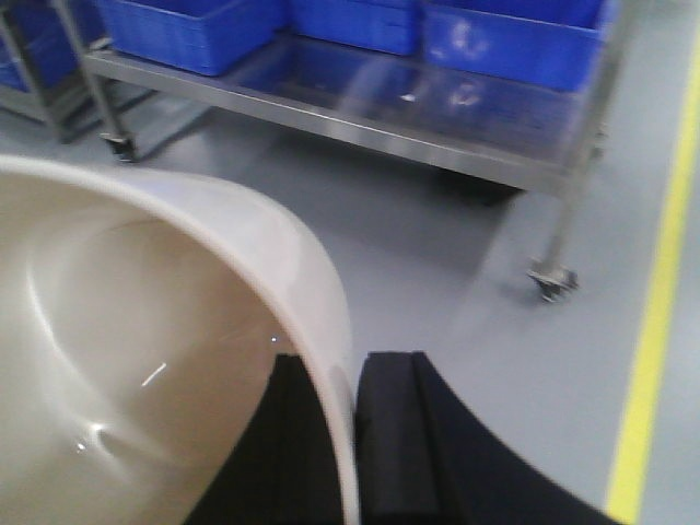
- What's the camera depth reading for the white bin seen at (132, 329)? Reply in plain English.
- 18.8 cm, roughly.
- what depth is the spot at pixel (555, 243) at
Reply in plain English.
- About 125.4 cm from the camera.
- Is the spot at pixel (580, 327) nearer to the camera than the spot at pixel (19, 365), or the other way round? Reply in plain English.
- The spot at pixel (19, 365) sits closer.
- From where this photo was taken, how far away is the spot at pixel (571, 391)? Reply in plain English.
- 119.7 cm, roughly.
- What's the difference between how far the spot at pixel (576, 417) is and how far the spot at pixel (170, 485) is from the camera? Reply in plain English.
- That's about 97.0 cm.
